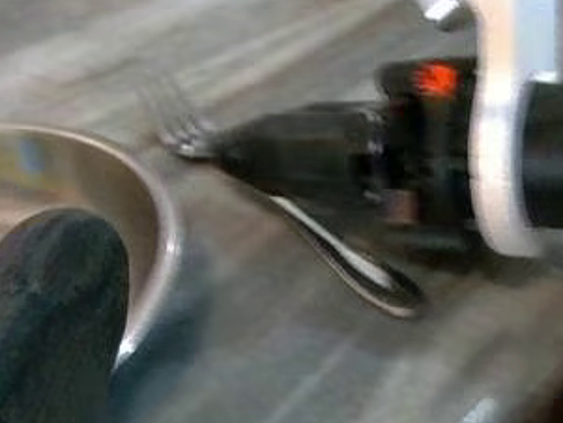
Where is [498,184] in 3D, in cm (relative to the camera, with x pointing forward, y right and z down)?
(20.7, 6.0, -0.8)

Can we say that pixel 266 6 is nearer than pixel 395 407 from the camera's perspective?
No

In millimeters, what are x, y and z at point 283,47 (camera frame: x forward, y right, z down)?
(391, 2, -84)

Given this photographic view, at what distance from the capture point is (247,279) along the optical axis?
0.811ft

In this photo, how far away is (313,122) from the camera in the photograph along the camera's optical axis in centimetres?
24.9

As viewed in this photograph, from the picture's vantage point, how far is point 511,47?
205 millimetres

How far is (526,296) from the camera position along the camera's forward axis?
9.14 inches

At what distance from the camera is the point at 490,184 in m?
0.208

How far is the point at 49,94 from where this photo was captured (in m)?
0.360

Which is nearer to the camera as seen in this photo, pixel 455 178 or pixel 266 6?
pixel 455 178

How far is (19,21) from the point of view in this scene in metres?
0.433

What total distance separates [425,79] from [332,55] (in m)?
0.163

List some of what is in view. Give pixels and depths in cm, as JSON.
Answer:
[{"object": "fork", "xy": [184, 128], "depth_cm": 32.7}]

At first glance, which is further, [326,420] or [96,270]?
[326,420]

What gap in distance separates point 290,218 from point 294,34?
16.4 centimetres

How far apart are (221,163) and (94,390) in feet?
0.667

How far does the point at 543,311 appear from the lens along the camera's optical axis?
22.7cm

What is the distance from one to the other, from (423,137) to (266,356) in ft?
0.260
